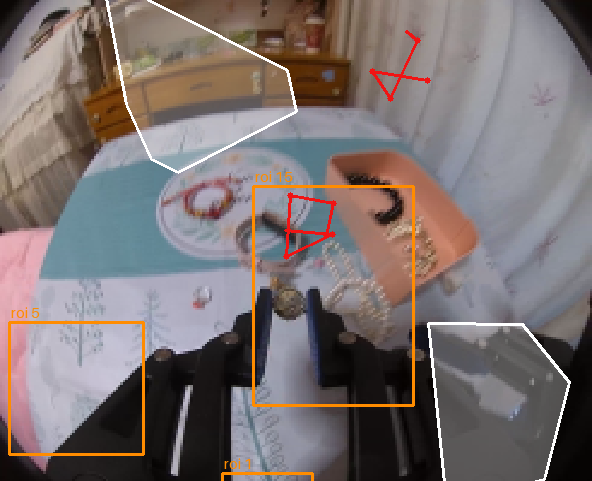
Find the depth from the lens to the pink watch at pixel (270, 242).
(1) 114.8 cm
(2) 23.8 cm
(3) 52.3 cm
2
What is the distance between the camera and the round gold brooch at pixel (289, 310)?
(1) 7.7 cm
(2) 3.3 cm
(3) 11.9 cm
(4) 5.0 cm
3
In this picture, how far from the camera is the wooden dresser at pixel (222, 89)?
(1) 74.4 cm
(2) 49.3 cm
1
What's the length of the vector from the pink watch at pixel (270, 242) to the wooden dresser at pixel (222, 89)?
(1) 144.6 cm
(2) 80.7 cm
2
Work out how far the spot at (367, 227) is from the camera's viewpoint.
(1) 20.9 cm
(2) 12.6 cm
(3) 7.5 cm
1
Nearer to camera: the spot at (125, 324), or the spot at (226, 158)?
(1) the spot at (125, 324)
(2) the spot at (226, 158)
1
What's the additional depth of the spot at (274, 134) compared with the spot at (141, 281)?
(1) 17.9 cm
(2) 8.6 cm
1
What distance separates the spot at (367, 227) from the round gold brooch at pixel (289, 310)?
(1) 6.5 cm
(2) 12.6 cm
2
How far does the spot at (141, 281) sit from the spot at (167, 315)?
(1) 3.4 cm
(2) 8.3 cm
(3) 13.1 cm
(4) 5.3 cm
4
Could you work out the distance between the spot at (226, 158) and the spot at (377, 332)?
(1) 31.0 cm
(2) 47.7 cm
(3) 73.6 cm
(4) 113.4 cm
1
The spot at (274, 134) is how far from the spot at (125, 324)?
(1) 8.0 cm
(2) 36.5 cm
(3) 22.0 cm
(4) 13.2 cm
2
